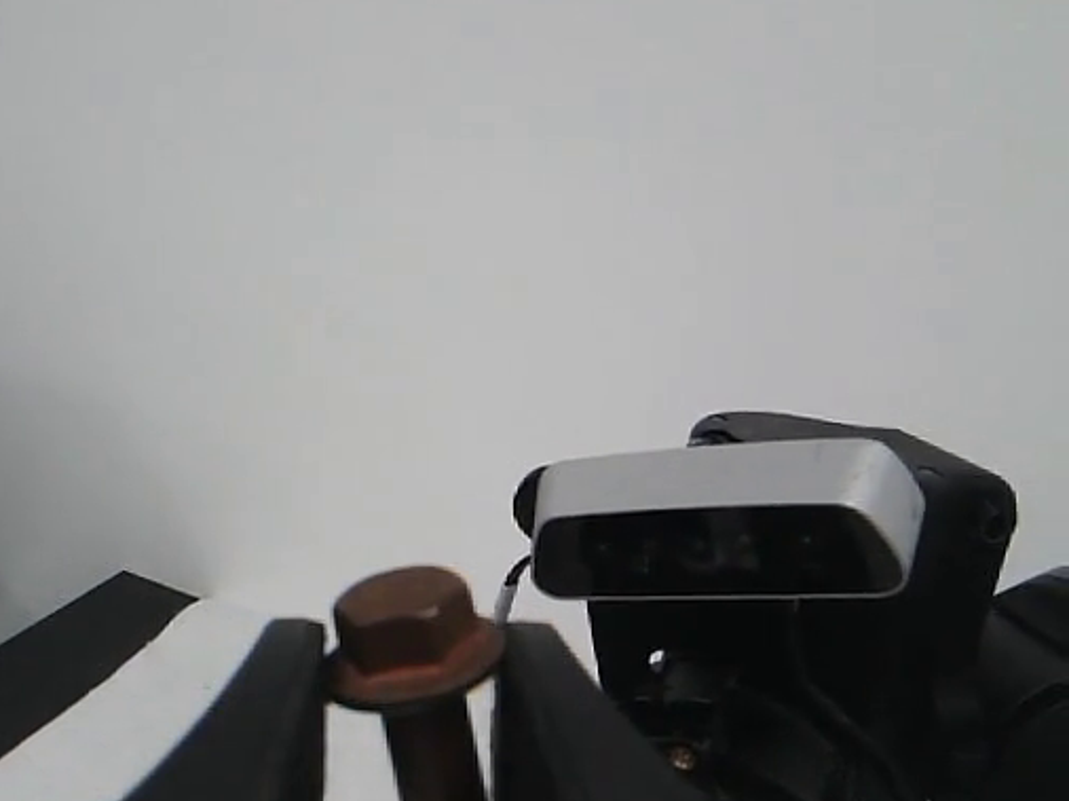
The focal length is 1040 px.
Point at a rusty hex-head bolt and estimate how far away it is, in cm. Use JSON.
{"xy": [415, 639], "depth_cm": 10.6}
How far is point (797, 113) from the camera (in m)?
0.57
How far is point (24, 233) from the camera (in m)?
0.74
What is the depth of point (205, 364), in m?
0.73
